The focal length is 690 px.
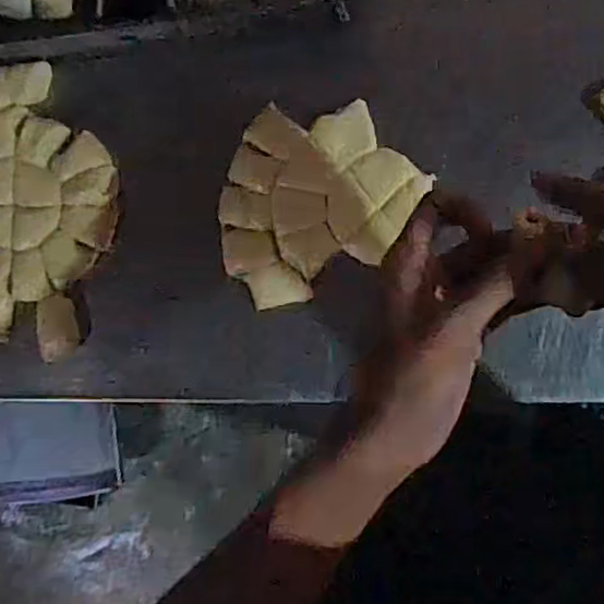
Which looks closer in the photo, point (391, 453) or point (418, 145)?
point (391, 453)

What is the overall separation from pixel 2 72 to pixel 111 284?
0.190m

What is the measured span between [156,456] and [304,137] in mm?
1066

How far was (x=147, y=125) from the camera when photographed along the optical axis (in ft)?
1.787

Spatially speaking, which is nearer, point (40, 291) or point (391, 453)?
point (391, 453)

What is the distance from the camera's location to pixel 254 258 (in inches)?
20.91

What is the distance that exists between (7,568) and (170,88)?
1288 millimetres

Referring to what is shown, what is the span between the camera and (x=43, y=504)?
4.947 ft

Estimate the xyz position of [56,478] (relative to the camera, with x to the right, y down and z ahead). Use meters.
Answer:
(-0.474, 0.334, 1.472)

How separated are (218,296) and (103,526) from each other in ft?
3.404

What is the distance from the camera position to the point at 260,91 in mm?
547

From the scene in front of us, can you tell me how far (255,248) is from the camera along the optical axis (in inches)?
20.90

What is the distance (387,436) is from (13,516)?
1348mm

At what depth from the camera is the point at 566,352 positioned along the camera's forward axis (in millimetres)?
504

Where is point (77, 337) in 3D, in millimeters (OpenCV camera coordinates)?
(-174, 25, 573)

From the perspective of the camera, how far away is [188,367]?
0.601m

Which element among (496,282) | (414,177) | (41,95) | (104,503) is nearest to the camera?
(496,282)

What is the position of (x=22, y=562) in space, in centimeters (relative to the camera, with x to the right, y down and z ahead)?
(-54.7, 50.2, 152.2)

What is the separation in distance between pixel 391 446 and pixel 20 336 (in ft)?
1.132

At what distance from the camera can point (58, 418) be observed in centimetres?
145.8

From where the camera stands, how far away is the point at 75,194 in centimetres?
55.5

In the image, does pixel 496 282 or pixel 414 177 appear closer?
pixel 496 282

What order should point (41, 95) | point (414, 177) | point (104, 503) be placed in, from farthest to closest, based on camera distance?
point (104, 503) > point (41, 95) > point (414, 177)
